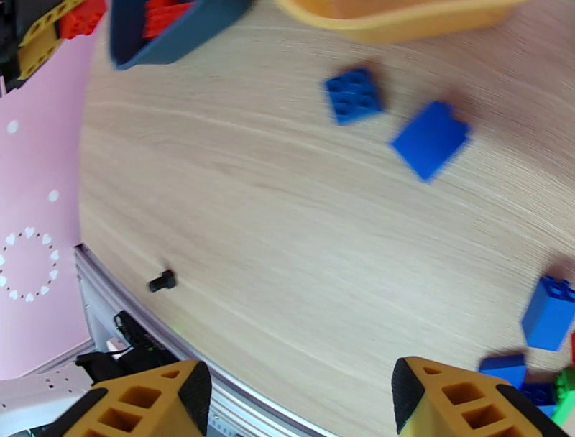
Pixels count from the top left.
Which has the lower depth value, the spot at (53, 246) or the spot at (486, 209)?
Checking the spot at (53, 246) against the spot at (486, 209), the one with less depth is the spot at (486, 209).

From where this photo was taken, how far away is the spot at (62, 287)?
The camera sees the spot at (62, 287) at a depth of 50.6 centimeters.

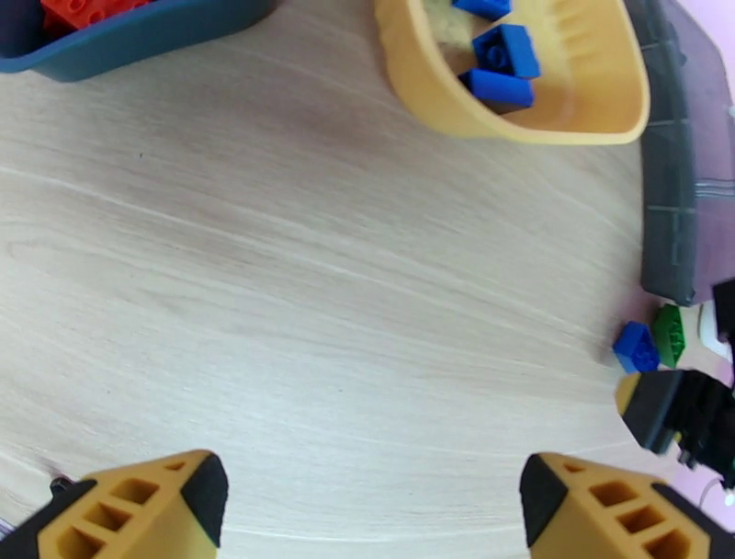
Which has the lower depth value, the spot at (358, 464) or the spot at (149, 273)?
Checking the spot at (358, 464) against the spot at (149, 273), the one with less depth is the spot at (149, 273).

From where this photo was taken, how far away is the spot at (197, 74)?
The camera sees the spot at (197, 74) at a depth of 15.1 centimeters.

